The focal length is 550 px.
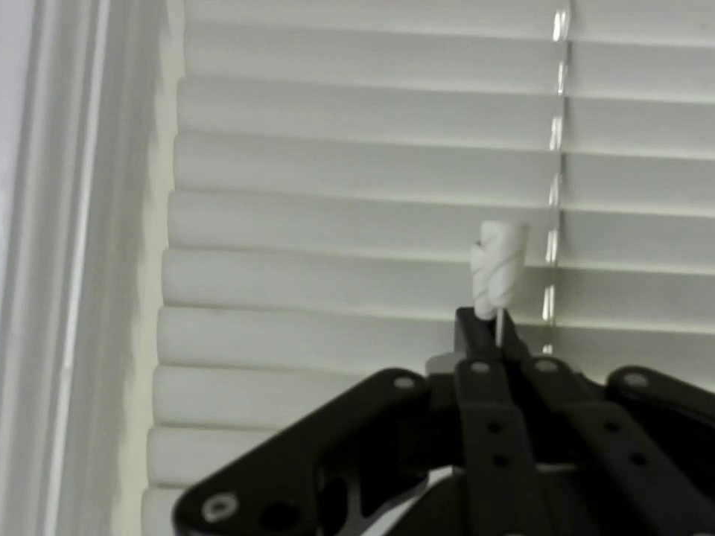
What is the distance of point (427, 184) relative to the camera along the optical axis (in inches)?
7.37

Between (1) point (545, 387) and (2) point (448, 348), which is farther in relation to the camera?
(2) point (448, 348)

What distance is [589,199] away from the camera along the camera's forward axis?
185mm

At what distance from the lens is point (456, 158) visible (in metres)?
0.187

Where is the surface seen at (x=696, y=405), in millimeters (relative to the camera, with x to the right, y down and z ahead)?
(69, 28, 107)

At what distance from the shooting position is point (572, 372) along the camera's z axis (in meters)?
0.124

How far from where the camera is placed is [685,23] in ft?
0.620

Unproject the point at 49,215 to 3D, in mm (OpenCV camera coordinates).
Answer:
(-90, -15, 166)

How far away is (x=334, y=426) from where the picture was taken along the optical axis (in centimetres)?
10.5

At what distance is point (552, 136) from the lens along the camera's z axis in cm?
18.7

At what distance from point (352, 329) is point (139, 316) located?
0.229 feet

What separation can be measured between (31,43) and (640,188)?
0.198 m

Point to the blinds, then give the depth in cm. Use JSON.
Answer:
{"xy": [354, 231], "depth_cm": 18.7}

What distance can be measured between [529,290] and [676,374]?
2.23 inches

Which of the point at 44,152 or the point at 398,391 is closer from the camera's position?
the point at 398,391

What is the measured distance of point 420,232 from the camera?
0.186 meters

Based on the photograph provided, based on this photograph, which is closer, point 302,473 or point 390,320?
point 302,473

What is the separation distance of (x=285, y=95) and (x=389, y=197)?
0.167 ft
